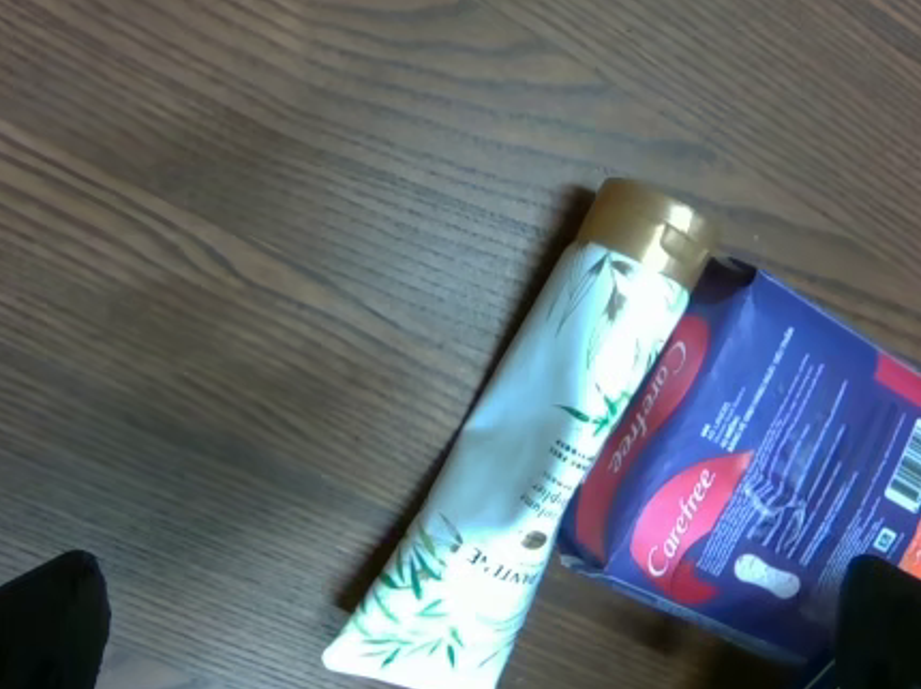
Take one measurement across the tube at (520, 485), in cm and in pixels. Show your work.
Real size ≈ 21.0 cm
Edge pixels: (401, 686), (687, 206)
Size in pixels = √((687 - 401)² + (686 - 206)²) = 559 px
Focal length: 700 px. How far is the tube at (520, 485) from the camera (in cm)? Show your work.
Depth = focal length × real size / size in pixels = 700 × 21.0 / 559 = 26.3 cm
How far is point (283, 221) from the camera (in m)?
0.258
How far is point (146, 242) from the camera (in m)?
0.249
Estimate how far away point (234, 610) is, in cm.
27.0
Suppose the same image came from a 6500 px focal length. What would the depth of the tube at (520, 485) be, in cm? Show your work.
Depth = focal length × real size / size in pixels = 6500 × 21.0 / 559 = 244.2 cm
